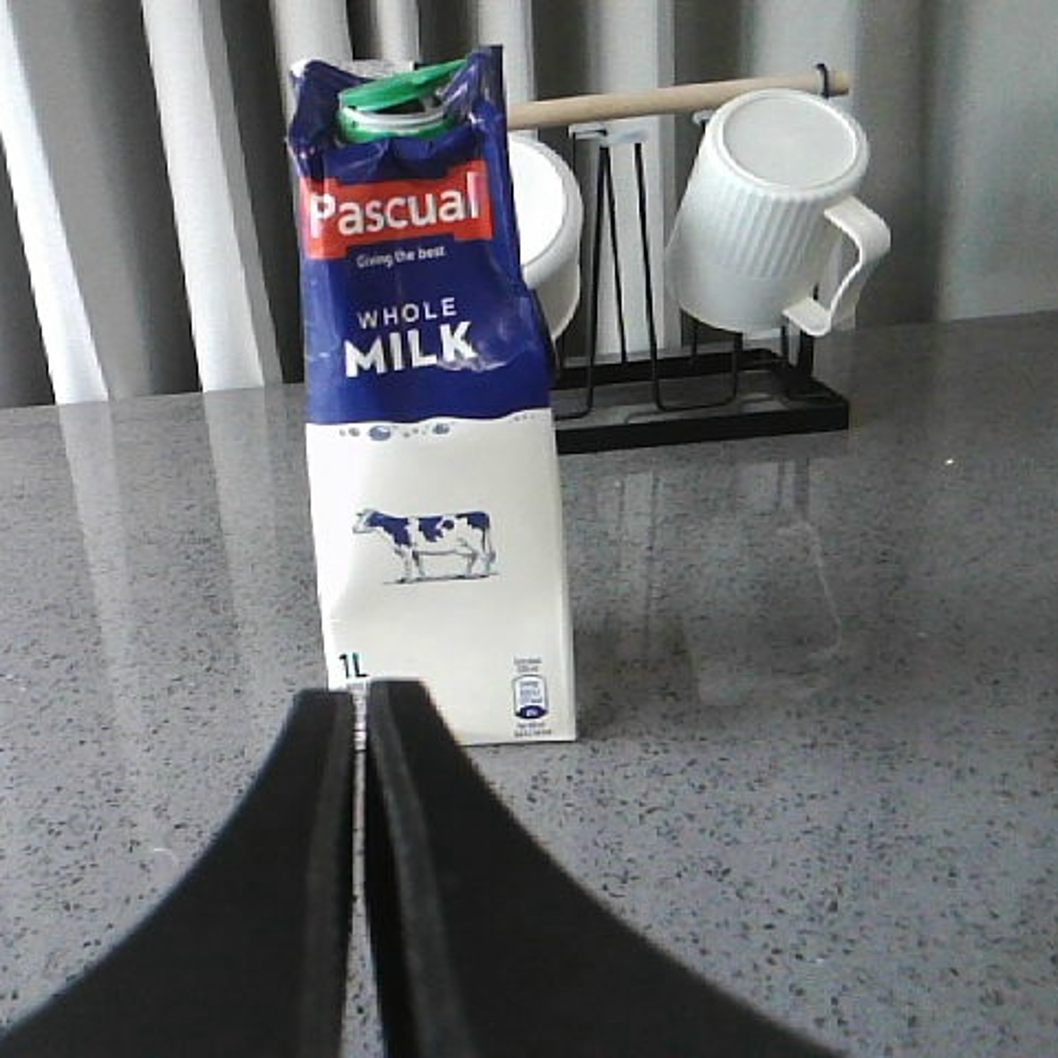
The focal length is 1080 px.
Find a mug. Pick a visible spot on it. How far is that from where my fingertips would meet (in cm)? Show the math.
Where the fingertips would meet: at (379, 793), depth ~ 11.6 cm
Mug: at (768, 208), depth ~ 51.0 cm
Ahead = object depth - fingertip depth = 51.0 - 11.6 = 39.4 cm
Right of the fingertips ~ 18.0 cm
Down from the fingertips ~ -16.2 cm
Total distance = sqrt(ahead**2 + right**2 + down**2) = sqrt(39.4**2 + 18.0**2 + (-16.2)**2) = 46.2 cm
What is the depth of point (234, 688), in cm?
38.2
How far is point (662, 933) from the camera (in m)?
0.256
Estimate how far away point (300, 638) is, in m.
0.412
